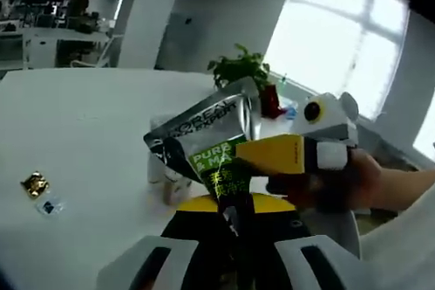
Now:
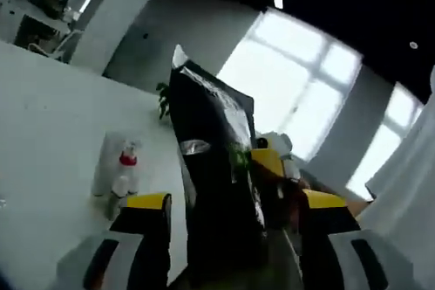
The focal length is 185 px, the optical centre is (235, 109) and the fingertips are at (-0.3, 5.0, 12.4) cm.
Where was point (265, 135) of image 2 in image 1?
[317, 99]
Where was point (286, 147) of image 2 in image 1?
[342, 110]
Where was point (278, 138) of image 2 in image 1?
[333, 101]
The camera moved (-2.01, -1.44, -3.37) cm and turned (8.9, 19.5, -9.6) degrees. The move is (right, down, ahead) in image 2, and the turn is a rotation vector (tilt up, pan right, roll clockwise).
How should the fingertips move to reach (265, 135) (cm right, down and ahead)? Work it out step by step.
Same point in image 1: (317, 99)
Lens distortion: too large to triangulate
Depth ≈ 27.5 cm
Right of the camera = (x − centre x) × depth ÷ focal length = (265 − 235) × 27.5 ÷ 185 = 4.5 cm
Down from the camera = (y − centre y) × depth ÷ focal length = (135 − 109) × 27.5 ÷ 185 = 3.9 cm
From the fingertips = (right, down, depth) − fingertips = (4.5, 3.9, 27.5) − (-0.3, 5.0, 12.4) = (4.8, -1.1, 15.1) cm
Would the fingertips close on that exact spot? no
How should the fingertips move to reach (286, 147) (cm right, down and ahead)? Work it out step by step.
Same point in image 1: (342, 110)
Lens distortion: too large to triangulate
Depth ≈ 26.2 cm
Right of the camera ≈ 7.5 cm
Down from the camera ≈ 5.6 cm
From the fingertips = (right, down, depth) − fingertips = (7.5, 5.6, 26.2) − (-0.3, 5.0, 12.4) = (7.8, 0.6, 13.8) cm
Would the fingertips close on that exact spot? no
